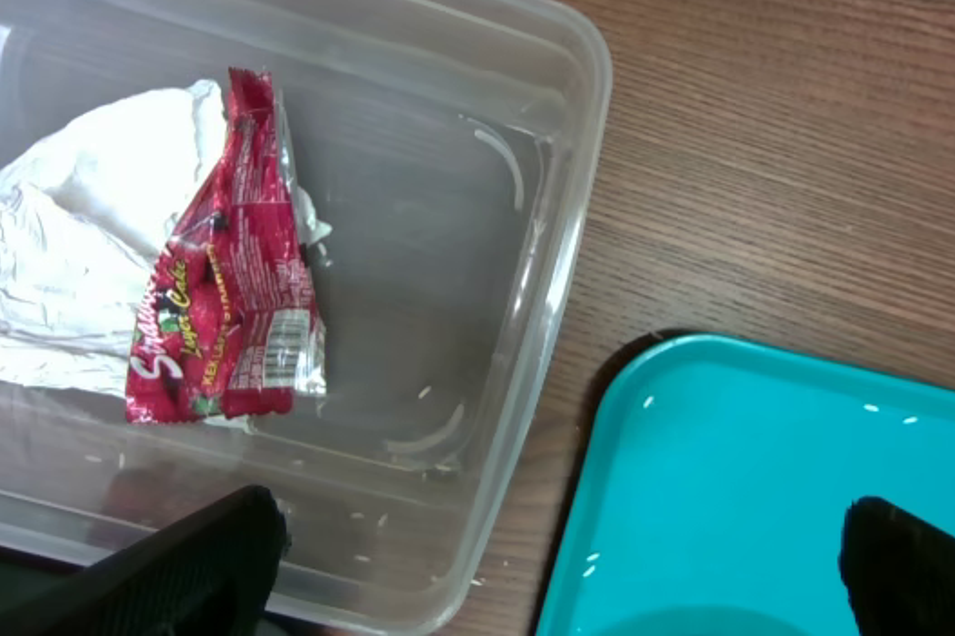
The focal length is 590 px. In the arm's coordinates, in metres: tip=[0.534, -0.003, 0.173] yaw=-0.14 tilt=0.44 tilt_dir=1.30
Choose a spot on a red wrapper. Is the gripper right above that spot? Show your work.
Red wrapper: pixel (229, 327)
Spot straight below the gripper: (538, 376)
Offset right in the image ≈ -0.119 m
Offset up in the image ≈ 0.025 m
Image right, in the arm's axes = (cos(yaw), sin(yaw)) = (cos(-0.14), sin(-0.14)) = (0.990, -0.140)
Image up, in the arm's axes = (-sin(yaw), cos(yaw)) = (0.140, 0.990)
Move = offset right · image right + offset up · image up = -0.119 · (0.990, -0.140) + 0.025 · (0.140, 0.990) = (-0.114, 0.041) m
Target = tip + move = (0.534, -0.003) + (-0.114, 0.041) = (0.420, 0.038) m
Distance to move = √((-0.114)² + 0.041²) = 0.121 m
Lined up (within 0.02 m)? 0.121 ≥ 0.02, so no
